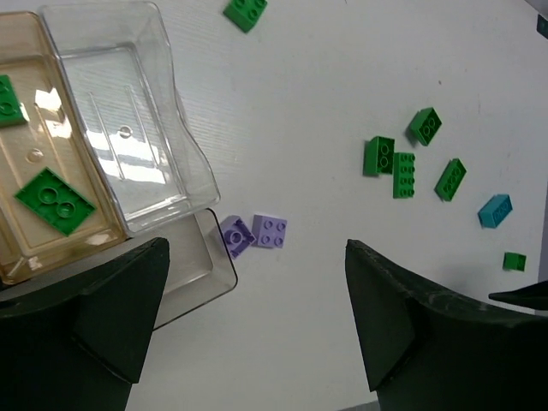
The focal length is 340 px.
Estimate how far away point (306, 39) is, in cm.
39.0
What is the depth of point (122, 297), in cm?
10.4
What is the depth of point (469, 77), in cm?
54.7
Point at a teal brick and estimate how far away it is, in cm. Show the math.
Position in the image: (495, 210)
Endpoints: (481, 226), (508, 195)
Size in the image = sqrt((508 - 481)^2 + (226 - 195)^2) = 41 px
Physical size: about 7.3 cm
Depth = focal length * physical size / size in the image = 340 * 7.3 / 41 = 60.5 cm
